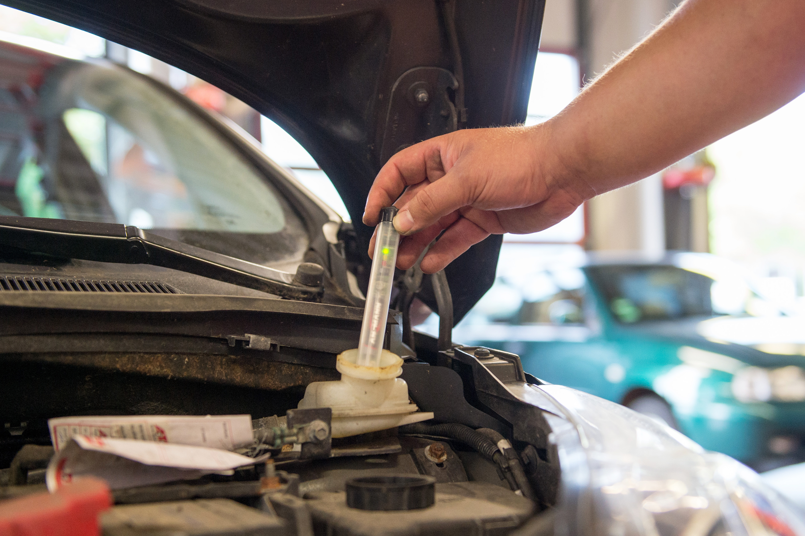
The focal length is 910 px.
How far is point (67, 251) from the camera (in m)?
0.741
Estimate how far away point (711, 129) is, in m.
0.692
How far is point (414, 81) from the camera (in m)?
0.796
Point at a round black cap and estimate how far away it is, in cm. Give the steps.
Position in the image: (391, 492)
Opposite edges: (347, 493), (434, 491)
Size in pixels = √((434 - 347)² + (493 - 491)²) = 87 px
Real size ≈ 5.5 cm
Distance = focal length × real size / size in pixels = 910 × 5.5 / 87 = 57.5 cm
